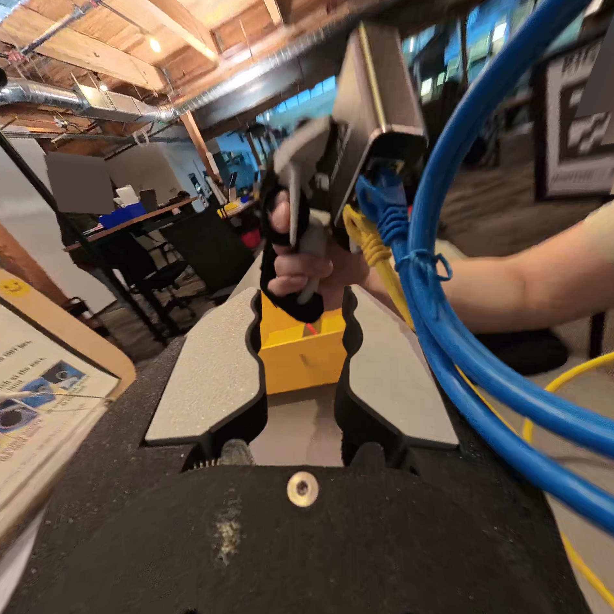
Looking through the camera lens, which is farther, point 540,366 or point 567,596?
point 540,366

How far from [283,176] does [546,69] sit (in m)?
0.765

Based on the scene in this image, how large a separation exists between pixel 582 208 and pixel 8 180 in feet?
22.709

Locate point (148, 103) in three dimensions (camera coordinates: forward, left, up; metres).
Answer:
(4.981, 3.040, 3.884)

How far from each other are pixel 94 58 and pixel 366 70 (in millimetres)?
5654

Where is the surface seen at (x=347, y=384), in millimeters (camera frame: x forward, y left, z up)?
(75, -12, -22)

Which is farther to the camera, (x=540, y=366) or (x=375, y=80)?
(x=540, y=366)

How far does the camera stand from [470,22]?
13.118 ft

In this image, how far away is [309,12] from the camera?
13.482 feet

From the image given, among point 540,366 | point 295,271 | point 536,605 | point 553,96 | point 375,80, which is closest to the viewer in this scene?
point 536,605

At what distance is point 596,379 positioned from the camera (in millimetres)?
282

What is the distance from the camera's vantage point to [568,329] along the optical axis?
3.133ft

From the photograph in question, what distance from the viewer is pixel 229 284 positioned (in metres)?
1.488

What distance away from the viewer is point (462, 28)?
13.250 ft

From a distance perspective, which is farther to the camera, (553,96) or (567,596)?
(553,96)

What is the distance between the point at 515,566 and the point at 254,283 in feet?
3.446

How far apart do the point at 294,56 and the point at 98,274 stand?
5077 mm

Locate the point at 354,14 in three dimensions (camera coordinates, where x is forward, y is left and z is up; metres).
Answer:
(4.005, -0.730, 4.499)

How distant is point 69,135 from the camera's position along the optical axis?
4.708 m

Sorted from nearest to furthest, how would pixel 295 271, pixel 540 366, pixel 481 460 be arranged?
pixel 481 460
pixel 295 271
pixel 540 366

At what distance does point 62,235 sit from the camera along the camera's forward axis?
8.022ft

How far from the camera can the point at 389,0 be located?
3923 mm

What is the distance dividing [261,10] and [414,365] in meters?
6.335
